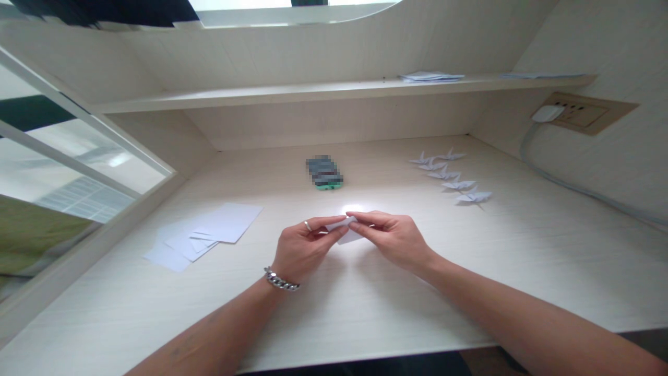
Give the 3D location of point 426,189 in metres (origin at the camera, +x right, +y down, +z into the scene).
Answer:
(0.207, 0.002, 0.400)

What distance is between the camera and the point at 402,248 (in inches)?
7.88

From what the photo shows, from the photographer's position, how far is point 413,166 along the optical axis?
0.466 meters

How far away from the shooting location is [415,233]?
208mm

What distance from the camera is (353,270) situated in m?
0.257

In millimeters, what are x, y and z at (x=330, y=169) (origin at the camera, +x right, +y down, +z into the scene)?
(-29, -77, 478)

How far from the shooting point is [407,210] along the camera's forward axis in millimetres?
355

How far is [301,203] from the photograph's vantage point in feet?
1.246

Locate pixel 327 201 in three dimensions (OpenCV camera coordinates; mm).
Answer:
(-32, 40, 381)

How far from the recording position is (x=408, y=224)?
0.214 m

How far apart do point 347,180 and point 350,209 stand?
0.116 metres

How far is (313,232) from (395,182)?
271 millimetres

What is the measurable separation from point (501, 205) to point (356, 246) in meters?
0.326

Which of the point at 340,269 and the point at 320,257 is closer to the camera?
the point at 320,257

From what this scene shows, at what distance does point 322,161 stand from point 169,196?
406 millimetres

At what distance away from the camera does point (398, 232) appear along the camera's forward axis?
0.208 metres

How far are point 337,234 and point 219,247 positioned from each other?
22.7 centimetres

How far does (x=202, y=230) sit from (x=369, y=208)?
34.2 cm

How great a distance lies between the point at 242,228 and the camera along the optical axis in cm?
32.6
